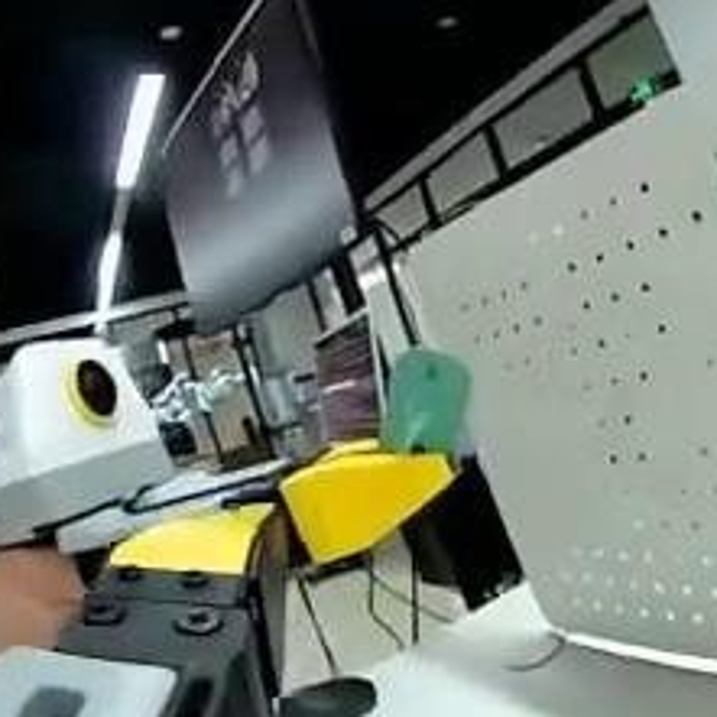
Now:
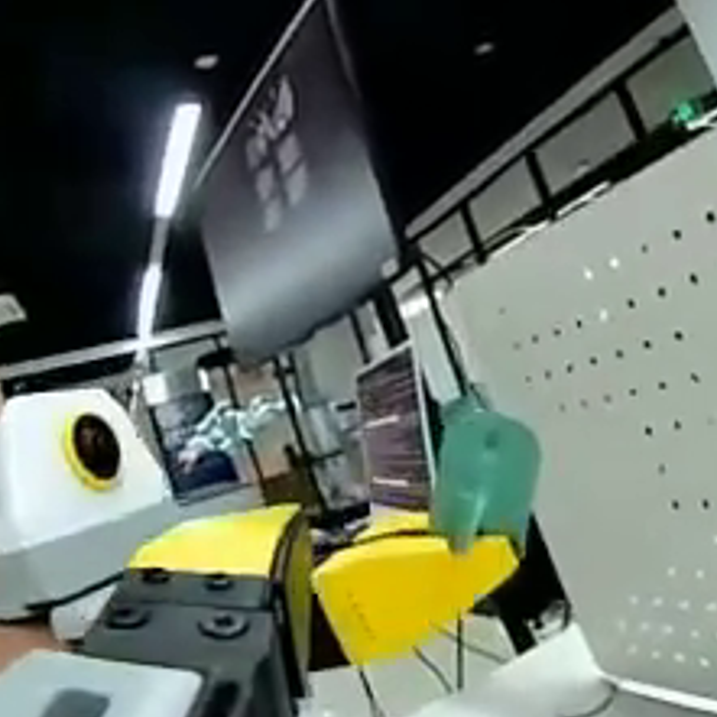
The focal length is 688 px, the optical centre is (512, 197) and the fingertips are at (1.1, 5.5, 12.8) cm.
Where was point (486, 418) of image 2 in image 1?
[428, 354]
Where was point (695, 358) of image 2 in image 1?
[630, 319]
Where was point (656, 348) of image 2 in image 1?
[595, 309]
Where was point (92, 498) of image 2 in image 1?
[93, 432]
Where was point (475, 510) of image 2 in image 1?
[414, 429]
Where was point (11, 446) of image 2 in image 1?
[22, 389]
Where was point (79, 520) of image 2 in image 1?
[82, 451]
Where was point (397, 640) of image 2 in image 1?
[347, 546]
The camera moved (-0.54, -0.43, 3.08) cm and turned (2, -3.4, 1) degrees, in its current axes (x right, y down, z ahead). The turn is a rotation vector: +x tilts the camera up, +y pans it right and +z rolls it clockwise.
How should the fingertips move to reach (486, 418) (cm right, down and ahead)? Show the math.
In image 1: (428, 354)
Lens distortion: too large to triangulate
Depth: about 16.4 cm
Right of the camera: about -0.6 cm
Down from the camera: about 5.5 cm
From the fingertips = (right, down, depth) - fingertips = (-0.6, 5.5, 16.4) - (1.1, 5.5, 12.8) = (-1.7, 0.0, 3.6) cm
Between the fingers? no
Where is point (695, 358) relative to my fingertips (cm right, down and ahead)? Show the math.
In image 1: (630, 319)
Lens distortion: too large to triangulate
Depth: about 36.0 cm
Right of the camera: about 10.0 cm
Down from the camera: about 8.8 cm
From the fingertips = (right, down, depth) - fingertips = (10.0, 8.8, 36.0) - (1.1, 5.5, 12.8) = (8.9, 3.3, 23.2) cm
Between the fingers? no
